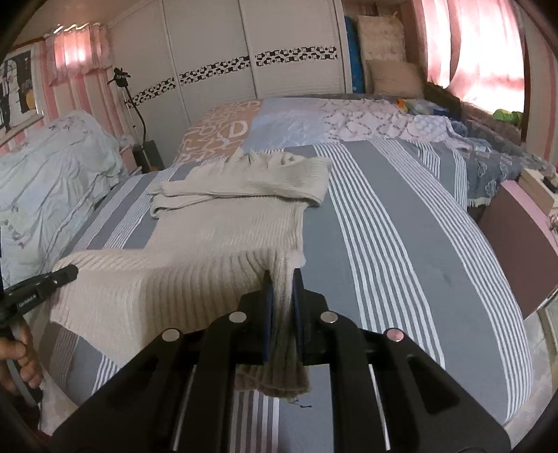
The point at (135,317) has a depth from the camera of 12 cm.
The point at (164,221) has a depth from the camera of 42 cm.
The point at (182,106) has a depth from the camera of 225 cm.
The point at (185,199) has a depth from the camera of 45 cm.
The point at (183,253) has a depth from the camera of 33 cm.
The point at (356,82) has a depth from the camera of 205 cm.
